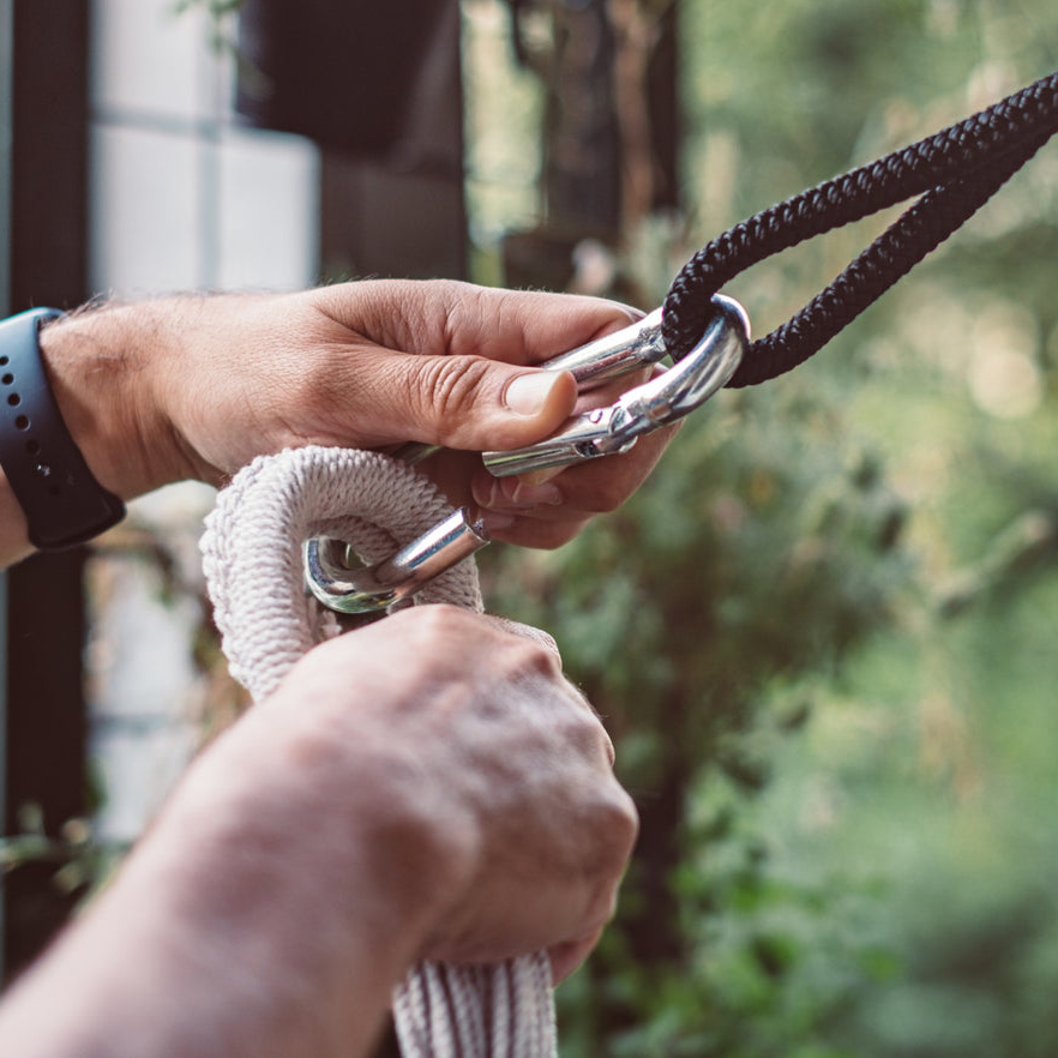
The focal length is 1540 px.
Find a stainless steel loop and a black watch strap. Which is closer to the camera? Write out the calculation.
Stainless steel loop: at (549, 454), depth ≈ 34.7 cm
Black watch strap: at (35, 434), depth ≈ 43.7 cm
Depths: 34.7 < 43.7
Closer: stainless steel loop
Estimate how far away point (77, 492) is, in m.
0.44
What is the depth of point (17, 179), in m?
0.62
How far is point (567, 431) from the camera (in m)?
0.34
